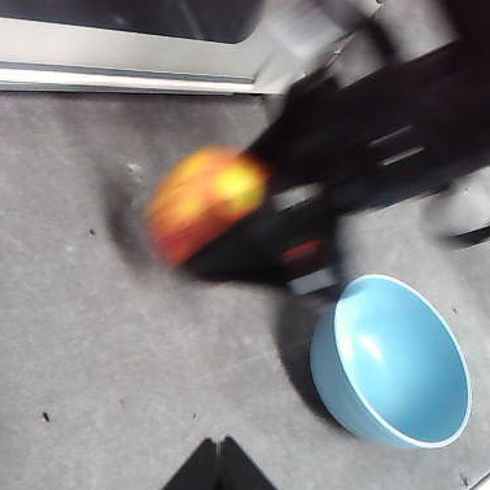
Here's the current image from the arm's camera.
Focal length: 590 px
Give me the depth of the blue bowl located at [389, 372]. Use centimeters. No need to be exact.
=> 45 centimeters
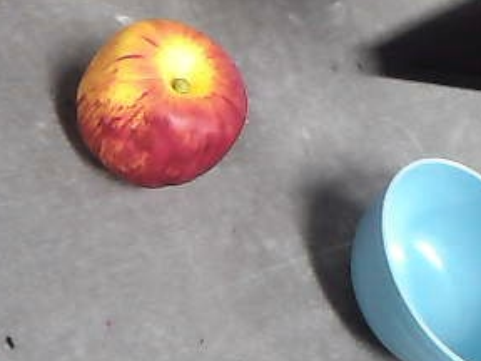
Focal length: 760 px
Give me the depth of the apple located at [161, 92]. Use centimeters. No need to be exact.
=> 32 centimeters
